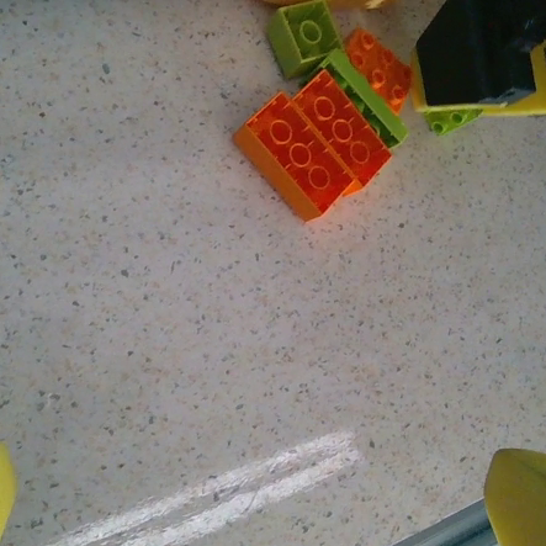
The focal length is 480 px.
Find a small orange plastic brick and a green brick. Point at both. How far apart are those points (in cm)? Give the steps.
Small orange plastic brick: at (322, 99), depth ≈ 26.5 cm
Green brick: at (303, 31), depth ≈ 27.1 cm
Gap across the image ≈ 4.3 cm
Depth gap = 27.1 - 26.5 = 0.6 cm
Distance = √(gap across the image² + depth gap²) = √(4.3² + 0.6²) = 4.3 cm
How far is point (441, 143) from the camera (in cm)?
32.4
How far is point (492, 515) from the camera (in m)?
0.091
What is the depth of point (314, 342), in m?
0.277
